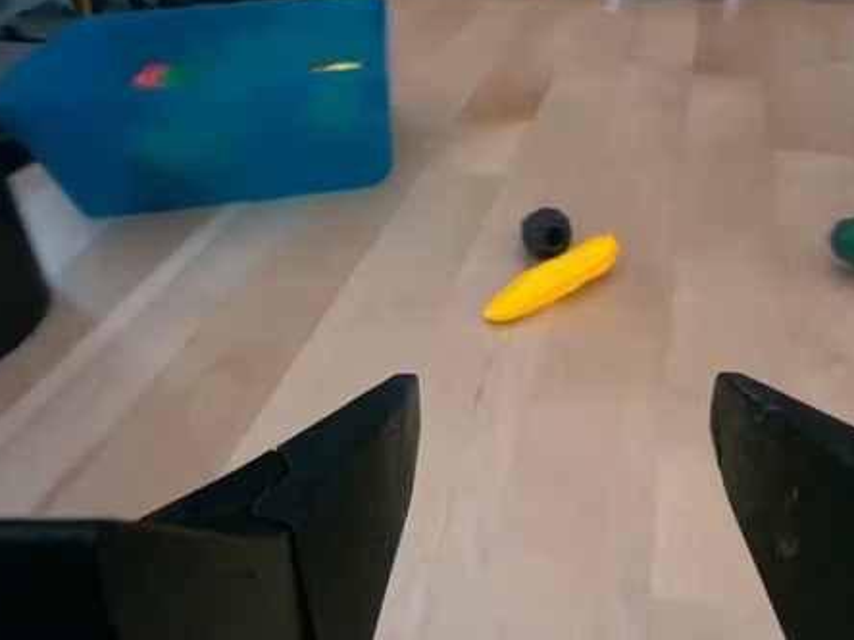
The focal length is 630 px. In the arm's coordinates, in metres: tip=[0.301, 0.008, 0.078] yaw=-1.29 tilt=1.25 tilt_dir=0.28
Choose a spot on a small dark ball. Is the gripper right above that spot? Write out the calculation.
Small dark ball: at (545, 225)
Where the gripper would land: (537, 627)
Gap right in the picture ≈ 0.010 m
Gap up in the picture ≈ 0.154 m
Picture right, in the arm's axes = (cos(yaw), sin(yaw)) = (cos(-1.29), sin(-1.29)) = (0.277, -0.961)
Picture up, in the arm's axes = (-sin(yaw), cos(yaw)) = (0.961, 0.277)
Move = gap right · picture right + gap up · picture up = 0.010 · (0.277, -0.961) + 0.154 · (0.961, 0.277) = (0.151, 0.033) m
New position = tip + move = (0.301, 0.008) + (0.151, 0.033) = (0.452, 0.041) m
Distance to move = √(0.151² + 0.033²) = 0.155 m
Lined up (within 0.02 m)? 0.155 ≥ 0.02, so no
